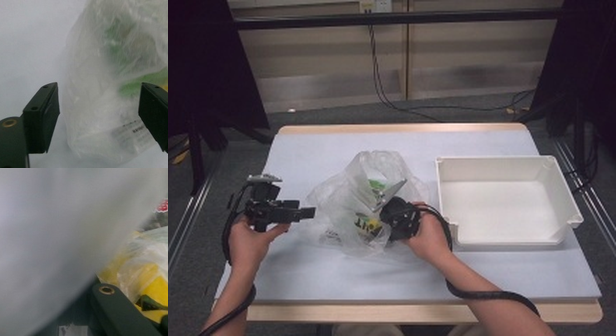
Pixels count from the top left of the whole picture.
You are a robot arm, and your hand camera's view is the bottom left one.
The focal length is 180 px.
**Looking at this photo, what's the depth of the spot at pixel (110, 173)?**
Looks like 16.5 cm.

**Who is nearer to the camera, the spot at pixel (165, 234) or the yellow packet seen at (160, 292)?**
I'd say the yellow packet seen at (160, 292).

**Work out how far the spot at pixel (26, 212) is from the yellow packet seen at (160, 292).**
Approximately 11.3 cm.

**What's the distance from my viewpoint to the spot at pixel (139, 248)?**
That's 11.0 cm.

**What's the camera depth reading for the spot at pixel (29, 189)?**
I'd say 15.7 cm.

